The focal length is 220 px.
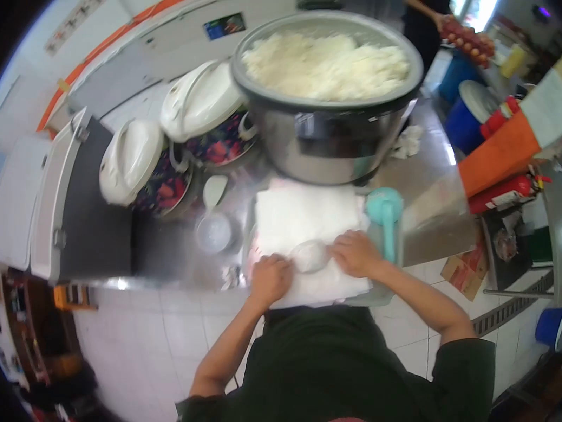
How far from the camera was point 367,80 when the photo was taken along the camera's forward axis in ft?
0.907

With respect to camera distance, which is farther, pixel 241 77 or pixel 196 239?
pixel 196 239

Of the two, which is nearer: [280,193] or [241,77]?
[241,77]

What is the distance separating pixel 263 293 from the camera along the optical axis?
42.7 cm

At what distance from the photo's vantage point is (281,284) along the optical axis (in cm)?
44.3

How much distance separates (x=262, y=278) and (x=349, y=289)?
8.28 inches

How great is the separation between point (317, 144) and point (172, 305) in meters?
1.426

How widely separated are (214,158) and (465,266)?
1.687 meters

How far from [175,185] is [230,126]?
0.227 meters

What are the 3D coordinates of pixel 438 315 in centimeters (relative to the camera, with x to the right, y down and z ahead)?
(29.2, 19.5, 28.9)

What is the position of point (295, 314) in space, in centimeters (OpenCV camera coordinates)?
(2.8, 22.2, 42.8)

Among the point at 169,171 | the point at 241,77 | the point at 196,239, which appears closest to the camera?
the point at 241,77

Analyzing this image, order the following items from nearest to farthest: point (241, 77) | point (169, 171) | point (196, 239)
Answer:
point (241, 77), point (169, 171), point (196, 239)

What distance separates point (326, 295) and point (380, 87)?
45.5 cm

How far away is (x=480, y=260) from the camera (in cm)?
106.0

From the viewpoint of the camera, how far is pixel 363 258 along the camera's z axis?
1.403ft

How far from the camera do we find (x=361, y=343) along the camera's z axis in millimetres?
282

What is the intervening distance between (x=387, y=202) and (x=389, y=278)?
7.35 inches

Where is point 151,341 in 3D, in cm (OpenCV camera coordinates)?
(-111.4, 105.3, 131.9)

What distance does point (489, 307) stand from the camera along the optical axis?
977mm

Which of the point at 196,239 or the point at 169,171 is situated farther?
the point at 196,239

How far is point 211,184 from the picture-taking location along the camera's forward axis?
61.5 centimetres

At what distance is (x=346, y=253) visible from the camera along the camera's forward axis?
0.452 m
